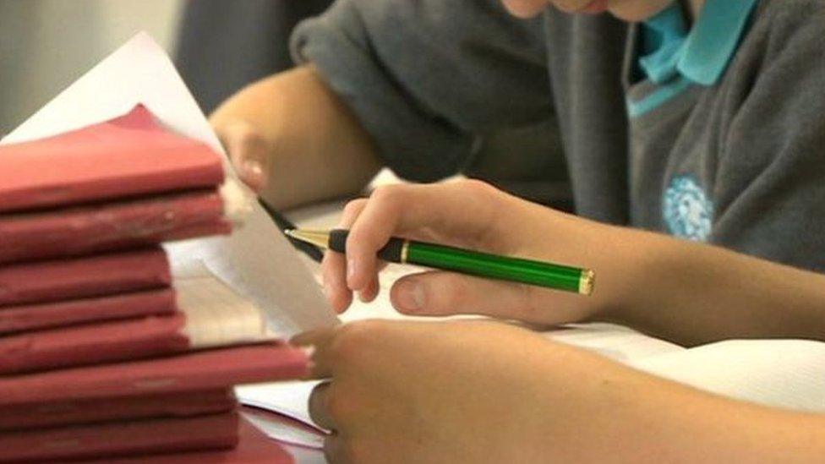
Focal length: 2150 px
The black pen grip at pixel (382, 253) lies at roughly 95 cm from the camera.
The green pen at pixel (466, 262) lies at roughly 95 cm from the camera.
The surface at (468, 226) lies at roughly 100 cm from the camera.
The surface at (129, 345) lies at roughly 69 cm from the camera.
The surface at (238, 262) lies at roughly 82 cm from the camera.
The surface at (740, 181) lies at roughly 115 cm from the camera.
